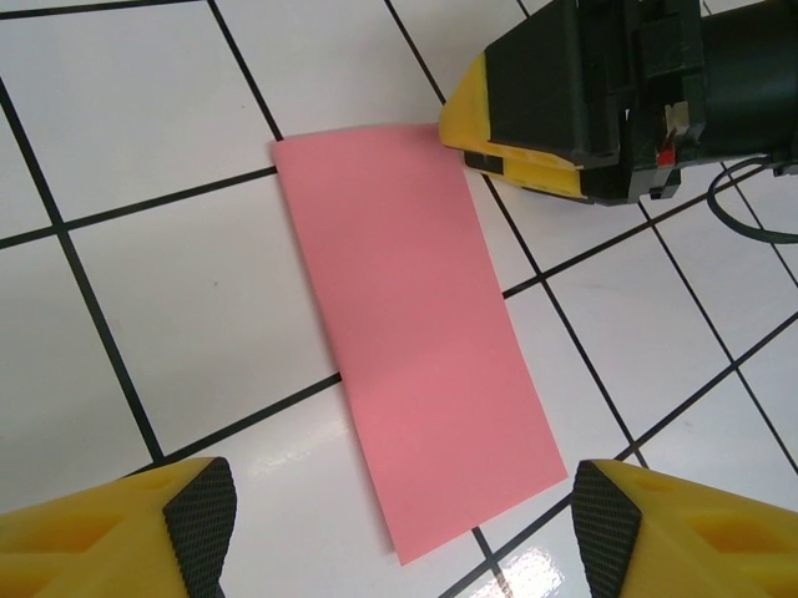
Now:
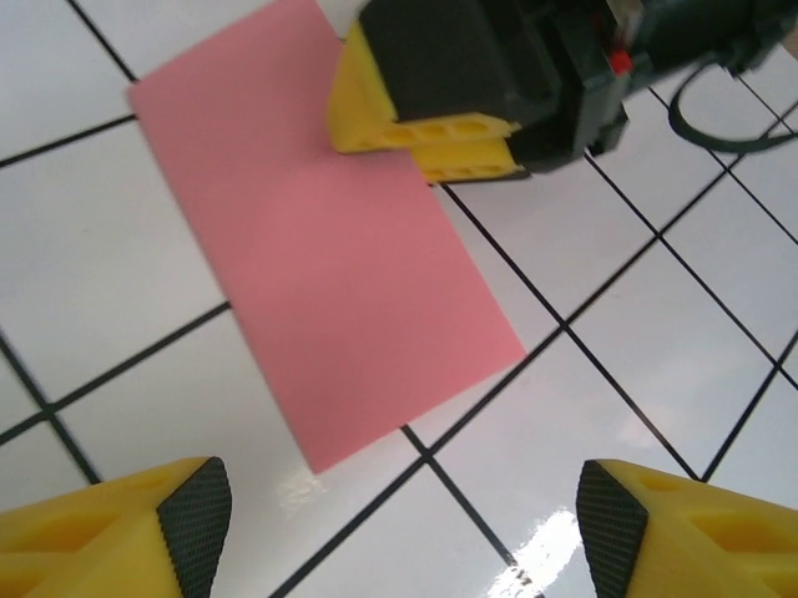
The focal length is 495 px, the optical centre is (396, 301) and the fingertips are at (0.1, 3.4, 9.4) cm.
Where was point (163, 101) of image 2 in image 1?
[305, 163]
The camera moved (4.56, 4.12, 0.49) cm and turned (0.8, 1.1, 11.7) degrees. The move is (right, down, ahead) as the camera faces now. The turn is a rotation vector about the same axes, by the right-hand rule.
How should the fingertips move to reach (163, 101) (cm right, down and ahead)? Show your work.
In image 1: (305, 163)
Lens distortion: small
Corrected for the turn = (305, 163) rotated by (-0.8, -1.1, -11.7) degrees = (270, 192)
Disparity in x = 270 - 163 = 107 px
Pixels from centre = 270 - 396 = -126 px
Depth = (focal length · move right - pixels from centre · move ahead) / disparity = (495 · 4.56 - (-126) · 0.49) / 107 = (2257.2 - (-61.74)) / 107 = 2318.94 / 107 = 21.7 cm
Right of the camera ≈ -10.3 cm
Down from the camera ≈ -8.9 cm
Offset = (right, down, depth) - fingertips = (-10.3, -8.9, 21.7) - (0.1, 3.4, 9.4) = (-10.4, -12.3, 12.3) cm
Would the fingertips close on that exact spot? no
